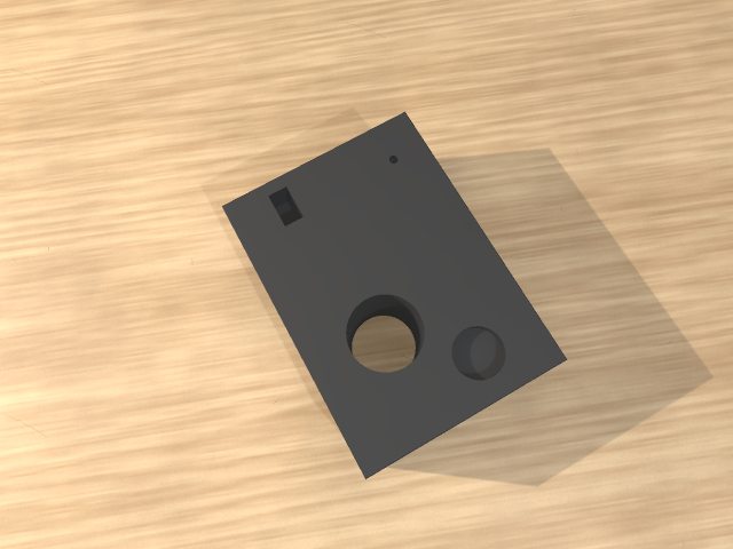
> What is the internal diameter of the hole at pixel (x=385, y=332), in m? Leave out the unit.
0.033
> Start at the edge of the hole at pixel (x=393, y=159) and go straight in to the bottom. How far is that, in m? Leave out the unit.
0.003
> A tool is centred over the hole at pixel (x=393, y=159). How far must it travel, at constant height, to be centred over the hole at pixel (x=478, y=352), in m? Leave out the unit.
0.095
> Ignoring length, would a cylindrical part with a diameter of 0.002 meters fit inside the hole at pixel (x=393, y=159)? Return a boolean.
true
